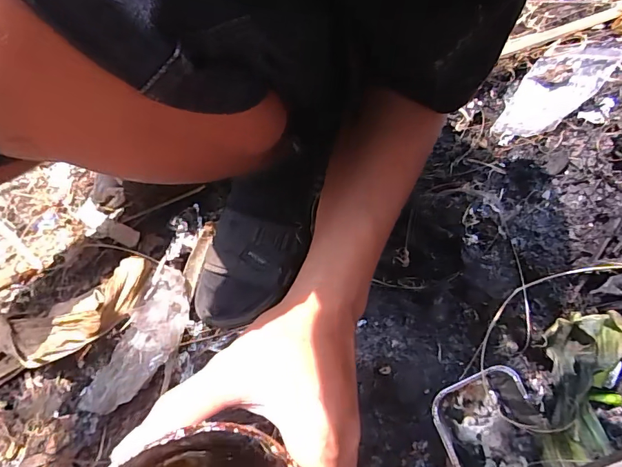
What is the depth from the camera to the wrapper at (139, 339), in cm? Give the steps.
Edges: (180, 271), (94, 414)
True span across the view ≈ 19.0 cm
Apparent span = √((180 − 94)² + (414 − 271)²) = 167 px
Focal length ≈ 430 px
Distance from the camera = focal length × true span / apparent span = 430 × 19.0 / 167 = 48.9 cm
